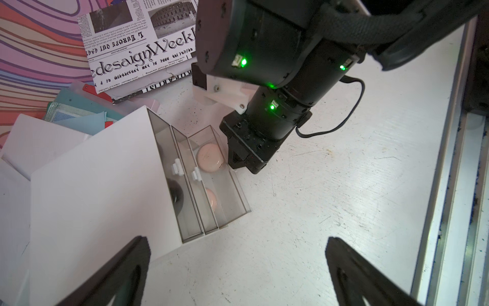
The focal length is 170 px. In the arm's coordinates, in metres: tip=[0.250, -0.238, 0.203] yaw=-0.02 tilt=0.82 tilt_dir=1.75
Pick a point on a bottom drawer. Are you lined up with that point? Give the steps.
Bottom drawer: at (235, 185)
Spot straight below the gripper: (269, 224)
Gap right in the picture ~ -0.057 m
Gap up in the picture ~ 0.060 m
Picture right, in the arm's axes = (cos(yaw), sin(yaw)) = (cos(-0.02), sin(-0.02)) = (1.000, -0.020)
Picture up, in the arm's axes = (-sin(yaw), cos(yaw)) = (0.020, 1.000)
Move = gap right * picture right + gap up * picture up = -0.057 * (1.000, -0.020) + 0.060 * (0.020, 1.000) = (-0.056, 0.061) m
Goal = tip + move = (0.250, -0.238) + (-0.056, 0.061) = (0.194, -0.177) m
Length of the move = sqrt((-0.056)**2 + 0.061**2) = 0.083 m
Lined up (within 0.02 m)? 0.083 >= 0.02, so no
